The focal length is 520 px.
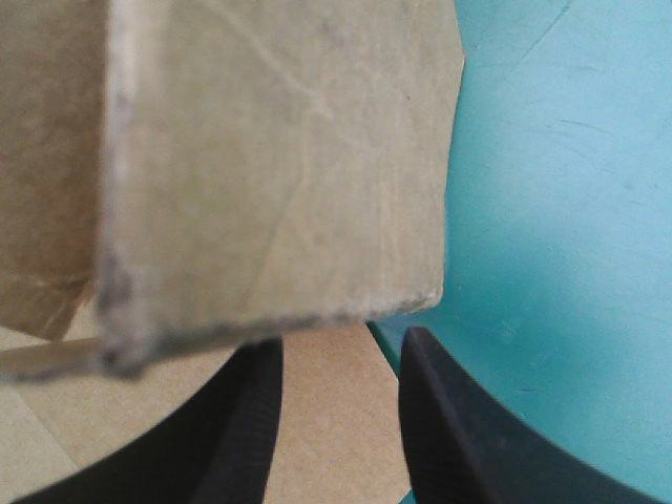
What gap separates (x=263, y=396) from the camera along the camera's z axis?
0.096 m

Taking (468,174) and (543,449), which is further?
(468,174)

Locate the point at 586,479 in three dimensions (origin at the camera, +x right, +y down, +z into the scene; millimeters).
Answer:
(31, 31, 65)

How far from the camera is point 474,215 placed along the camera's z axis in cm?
21.0

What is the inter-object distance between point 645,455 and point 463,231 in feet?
0.336

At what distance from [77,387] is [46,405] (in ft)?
0.090

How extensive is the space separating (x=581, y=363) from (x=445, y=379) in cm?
12.7

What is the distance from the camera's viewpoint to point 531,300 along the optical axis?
202 millimetres

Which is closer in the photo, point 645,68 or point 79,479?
point 79,479

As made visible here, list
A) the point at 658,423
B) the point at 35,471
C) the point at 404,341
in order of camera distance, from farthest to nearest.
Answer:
the point at 35,471, the point at 658,423, the point at 404,341

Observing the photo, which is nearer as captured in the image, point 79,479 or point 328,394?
point 79,479

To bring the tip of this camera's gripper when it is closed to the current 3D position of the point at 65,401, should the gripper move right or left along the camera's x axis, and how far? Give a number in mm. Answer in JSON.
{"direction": "left", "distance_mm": 146}

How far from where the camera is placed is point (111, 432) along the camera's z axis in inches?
10.58

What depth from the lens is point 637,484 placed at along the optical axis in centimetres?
18.8

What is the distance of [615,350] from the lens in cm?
19.2

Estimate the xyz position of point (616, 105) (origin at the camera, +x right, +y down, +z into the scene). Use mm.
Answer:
(105, -45, 195)

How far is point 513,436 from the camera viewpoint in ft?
0.252

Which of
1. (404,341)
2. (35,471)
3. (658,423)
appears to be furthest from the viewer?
(35,471)

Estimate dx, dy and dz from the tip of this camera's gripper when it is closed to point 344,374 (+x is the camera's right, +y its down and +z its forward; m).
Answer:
(0.003, 0.032, 0.103)

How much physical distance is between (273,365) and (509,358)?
0.424ft

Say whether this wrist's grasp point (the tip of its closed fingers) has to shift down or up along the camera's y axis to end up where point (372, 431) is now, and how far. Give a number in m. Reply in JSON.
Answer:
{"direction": "down", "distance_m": 0.054}

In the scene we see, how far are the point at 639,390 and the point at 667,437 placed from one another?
0.018m

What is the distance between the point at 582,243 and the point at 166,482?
0.581 ft

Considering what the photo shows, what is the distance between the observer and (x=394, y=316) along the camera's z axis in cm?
21.9

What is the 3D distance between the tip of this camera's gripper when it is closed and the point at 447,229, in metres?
0.106

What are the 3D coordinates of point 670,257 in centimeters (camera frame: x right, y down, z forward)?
(12.0, 1.1, 18.7)

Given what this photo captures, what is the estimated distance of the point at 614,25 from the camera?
0.196m
